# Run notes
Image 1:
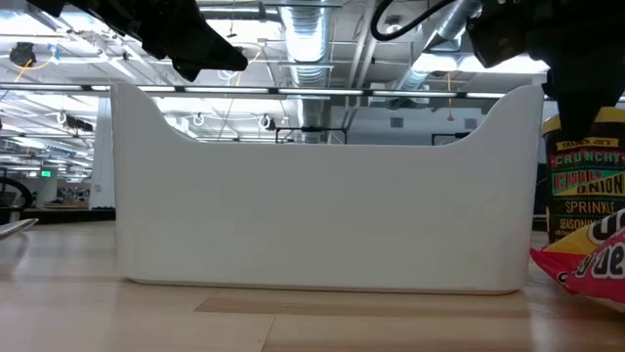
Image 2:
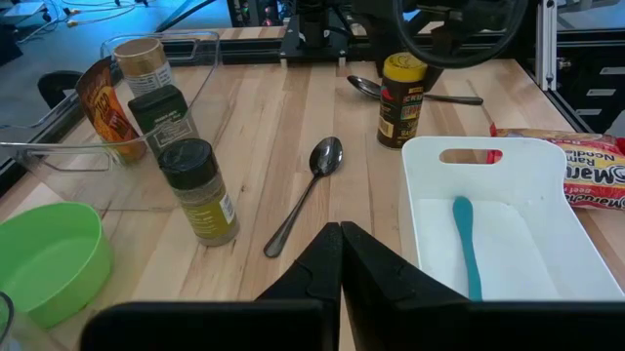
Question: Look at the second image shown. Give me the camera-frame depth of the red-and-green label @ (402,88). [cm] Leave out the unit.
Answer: 35.0

